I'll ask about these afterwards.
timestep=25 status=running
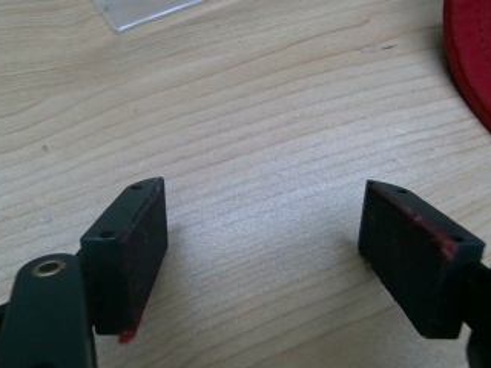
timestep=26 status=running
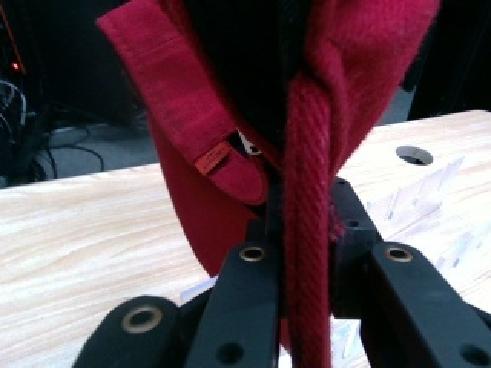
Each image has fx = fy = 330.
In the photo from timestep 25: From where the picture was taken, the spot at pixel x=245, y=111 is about 18.6 centimeters away.
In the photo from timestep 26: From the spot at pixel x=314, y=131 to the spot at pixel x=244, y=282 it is 3.2 centimeters.
